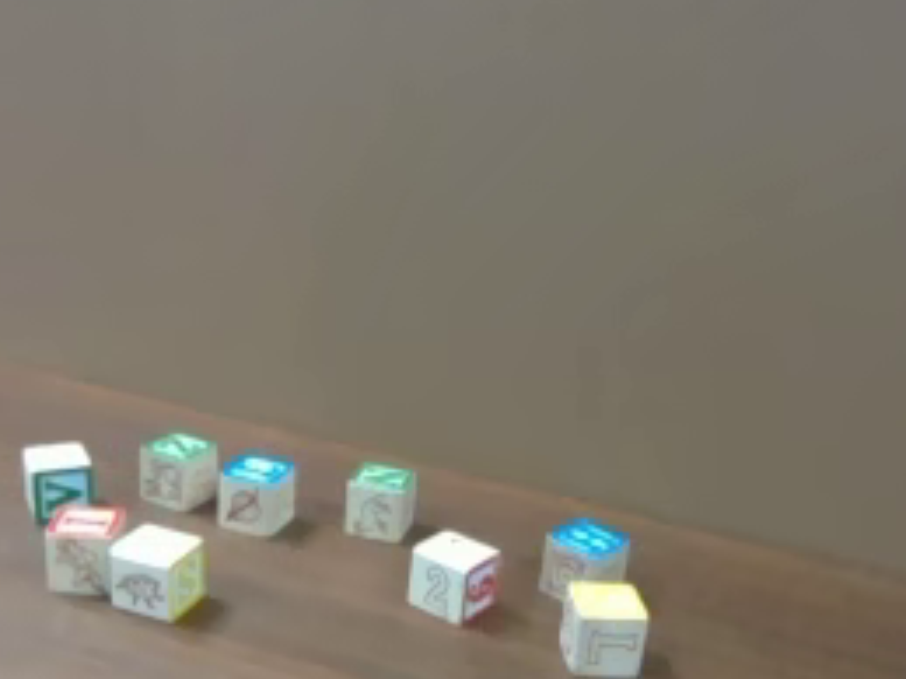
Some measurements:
> An arm moving in from the image's left side grabs the first object it reaches horizontally. Which is it, the cube scrap @ 383,488 or the pale wooden cube @ 155,558?
The pale wooden cube
> On a mirror-reversed display of this view, which side of the cube scrap @ 383,488 would the pale wooden cube @ 155,558 show up on, left or right?
Right
